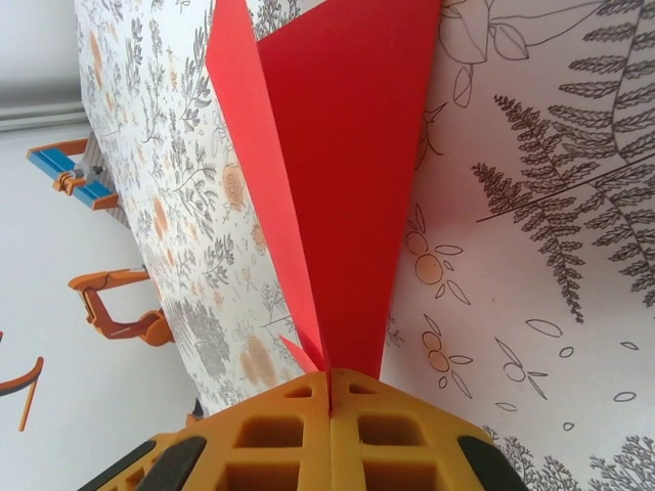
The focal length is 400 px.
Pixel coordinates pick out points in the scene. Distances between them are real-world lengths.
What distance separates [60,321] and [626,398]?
0.72m

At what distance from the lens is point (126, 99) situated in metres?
0.41

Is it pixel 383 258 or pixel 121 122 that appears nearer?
pixel 383 258

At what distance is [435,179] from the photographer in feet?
0.41

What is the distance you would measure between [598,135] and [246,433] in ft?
0.31

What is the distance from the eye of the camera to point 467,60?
10.6 centimetres

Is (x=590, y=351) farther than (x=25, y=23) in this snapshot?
No

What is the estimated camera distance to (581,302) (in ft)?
0.33

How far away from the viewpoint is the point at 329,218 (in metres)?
0.12

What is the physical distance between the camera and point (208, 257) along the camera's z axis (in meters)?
0.35

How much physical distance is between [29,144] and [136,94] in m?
0.43

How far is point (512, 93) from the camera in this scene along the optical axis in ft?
0.33

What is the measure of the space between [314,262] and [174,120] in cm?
24.6

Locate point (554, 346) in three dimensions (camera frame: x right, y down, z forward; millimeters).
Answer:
(62, 28, 111)

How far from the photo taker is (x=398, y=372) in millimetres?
174

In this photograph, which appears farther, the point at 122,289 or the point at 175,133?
the point at 122,289

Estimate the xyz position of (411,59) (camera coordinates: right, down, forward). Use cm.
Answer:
(2.2, -5.0, 10.7)
